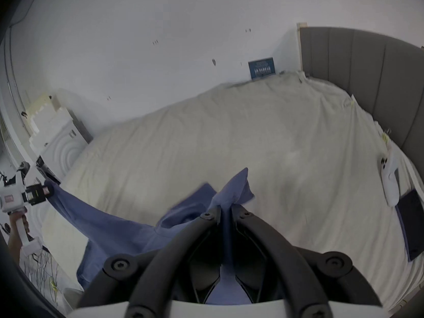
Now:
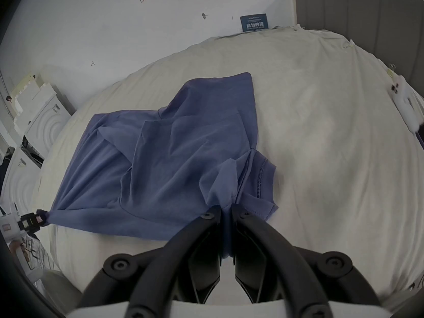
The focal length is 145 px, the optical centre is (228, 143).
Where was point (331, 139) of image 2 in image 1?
[306, 226]
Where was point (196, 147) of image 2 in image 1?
hidden
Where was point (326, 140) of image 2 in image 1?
[302, 227]
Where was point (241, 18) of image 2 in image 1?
[249, 63]
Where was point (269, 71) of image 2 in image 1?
[270, 152]
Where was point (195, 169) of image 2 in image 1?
hidden
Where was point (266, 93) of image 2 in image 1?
[264, 180]
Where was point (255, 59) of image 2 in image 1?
[260, 132]
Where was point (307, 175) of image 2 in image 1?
hidden
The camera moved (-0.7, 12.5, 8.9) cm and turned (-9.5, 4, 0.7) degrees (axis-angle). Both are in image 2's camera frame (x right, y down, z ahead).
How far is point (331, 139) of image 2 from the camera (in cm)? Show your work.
Match in image 1: (306, 226)
Lens distortion: too large to triangulate
Depth ≈ 17.1 cm
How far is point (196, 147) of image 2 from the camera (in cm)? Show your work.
Match in image 1: hidden, so can't triangulate
Depth ≈ 20.3 cm
